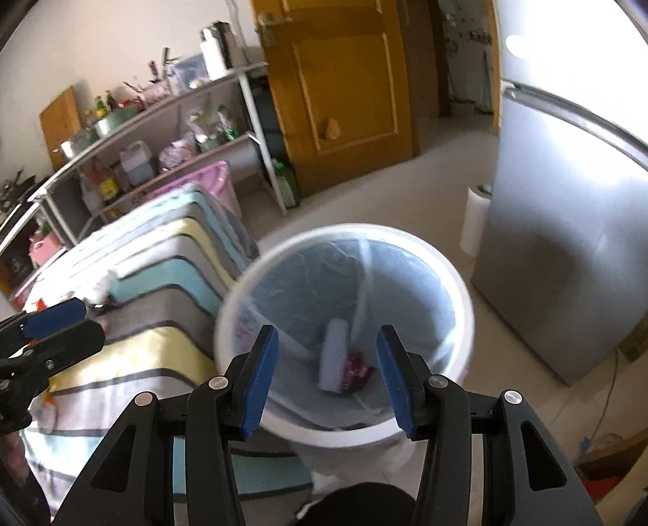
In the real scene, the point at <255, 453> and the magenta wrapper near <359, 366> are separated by 194 mm, point to point.
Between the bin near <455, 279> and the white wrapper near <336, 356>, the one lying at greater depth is the white wrapper.
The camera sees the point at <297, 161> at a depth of 1213 mm.
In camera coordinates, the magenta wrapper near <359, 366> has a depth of 357 mm.
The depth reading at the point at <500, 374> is 533 mm.
